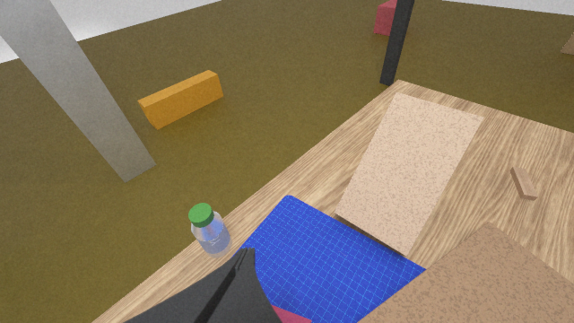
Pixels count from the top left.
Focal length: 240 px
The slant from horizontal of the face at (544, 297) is 0 deg.
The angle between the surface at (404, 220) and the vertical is 49 deg.
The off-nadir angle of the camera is 45 deg.
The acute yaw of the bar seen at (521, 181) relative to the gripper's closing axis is 71 deg.
